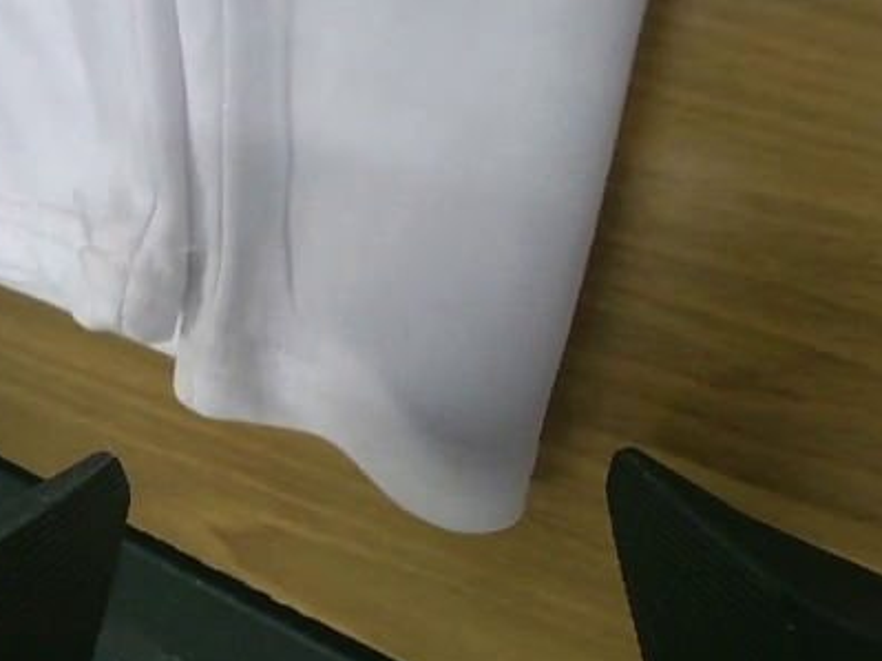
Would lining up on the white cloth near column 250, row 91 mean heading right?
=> No
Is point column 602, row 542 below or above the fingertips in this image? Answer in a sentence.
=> Point column 602, row 542 appears below the fingertips in the image.
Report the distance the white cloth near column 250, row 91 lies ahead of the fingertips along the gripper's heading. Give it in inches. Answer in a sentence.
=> The remaining forward travel before the fingers are even with the white cloth near column 250, row 91 is 2.6 inches.
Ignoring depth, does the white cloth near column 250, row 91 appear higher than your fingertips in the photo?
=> Yes.
